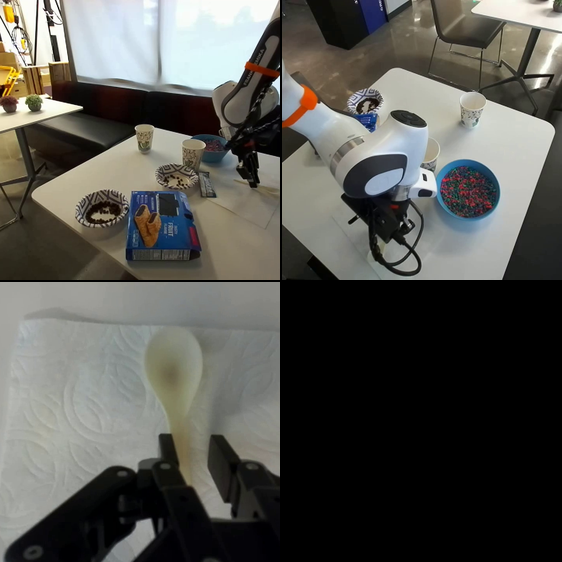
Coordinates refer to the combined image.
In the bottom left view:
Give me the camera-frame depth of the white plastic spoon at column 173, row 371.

0.180m.

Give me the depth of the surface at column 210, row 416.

0.181m.

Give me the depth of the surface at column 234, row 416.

0.181m.

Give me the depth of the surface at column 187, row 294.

0.191m.

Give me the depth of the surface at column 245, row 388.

0.183m.

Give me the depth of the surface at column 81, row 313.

0.191m.

